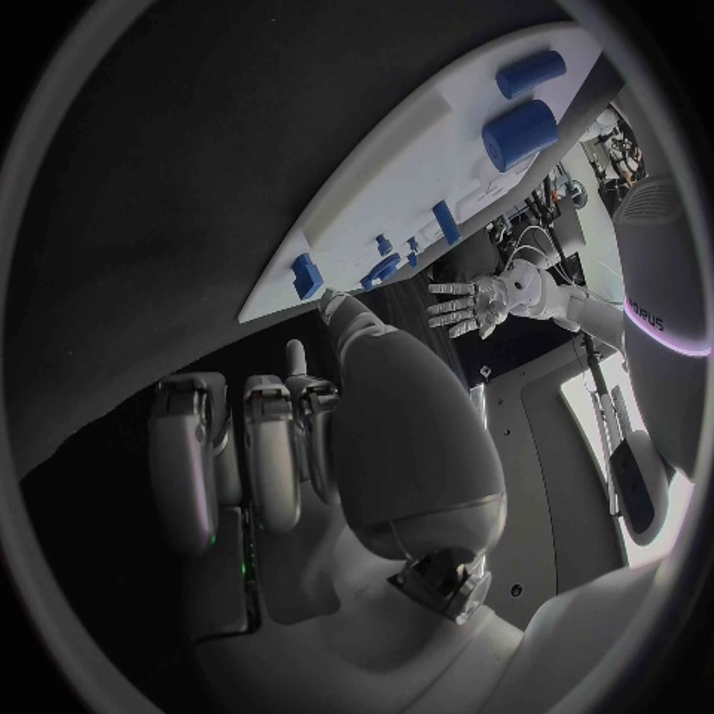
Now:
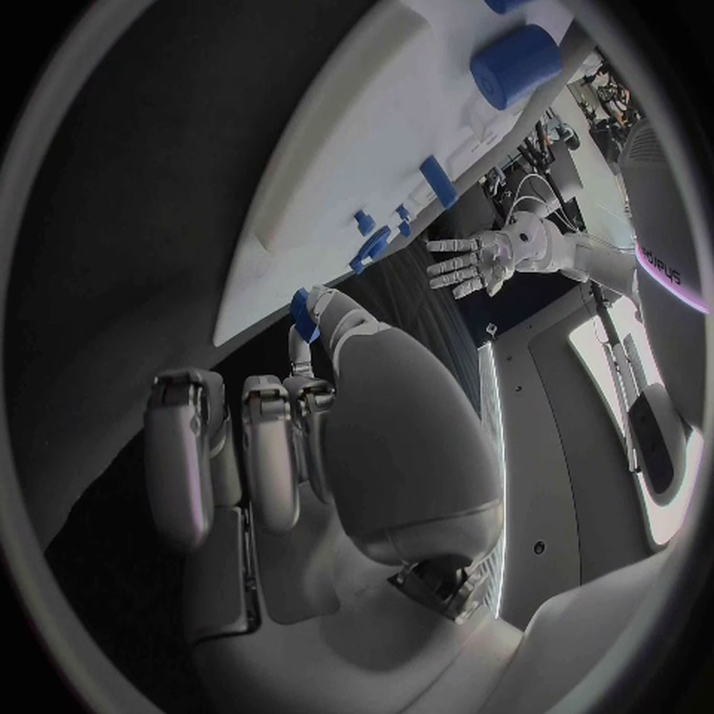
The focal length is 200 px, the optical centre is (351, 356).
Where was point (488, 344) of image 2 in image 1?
[481, 386]
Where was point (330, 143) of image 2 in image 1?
[374, 182]
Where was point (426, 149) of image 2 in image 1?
[439, 195]
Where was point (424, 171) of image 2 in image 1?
[435, 212]
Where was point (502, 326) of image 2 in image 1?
[496, 370]
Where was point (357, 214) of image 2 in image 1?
[378, 237]
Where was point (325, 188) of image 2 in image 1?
[362, 211]
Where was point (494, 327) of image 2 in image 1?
[488, 370]
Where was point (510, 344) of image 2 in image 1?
[503, 388]
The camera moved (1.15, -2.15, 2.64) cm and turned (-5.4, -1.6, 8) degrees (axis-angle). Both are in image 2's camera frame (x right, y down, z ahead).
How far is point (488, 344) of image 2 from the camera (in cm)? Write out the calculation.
Match in image 1: (481, 386)
Lens distortion: too large to triangulate
Depth ≈ 267.9 cm
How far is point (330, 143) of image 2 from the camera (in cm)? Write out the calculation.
Match in image 1: (374, 182)
Lens distortion: too large to triangulate
Depth ≈ 5.9 cm
